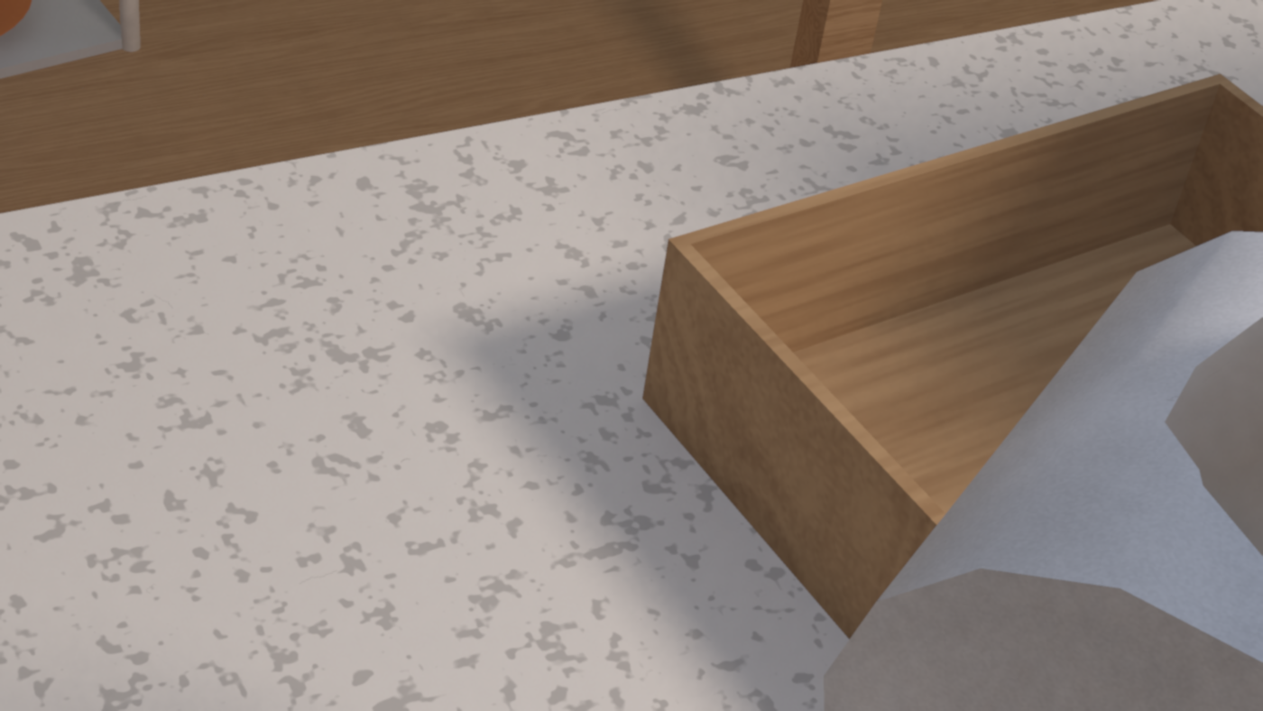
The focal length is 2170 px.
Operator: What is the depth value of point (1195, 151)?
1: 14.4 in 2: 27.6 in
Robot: 2
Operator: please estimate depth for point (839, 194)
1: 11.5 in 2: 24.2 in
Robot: 2
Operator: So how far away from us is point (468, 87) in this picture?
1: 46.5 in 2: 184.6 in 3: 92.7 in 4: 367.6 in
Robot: 3
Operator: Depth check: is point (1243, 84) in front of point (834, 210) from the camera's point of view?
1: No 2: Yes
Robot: 1
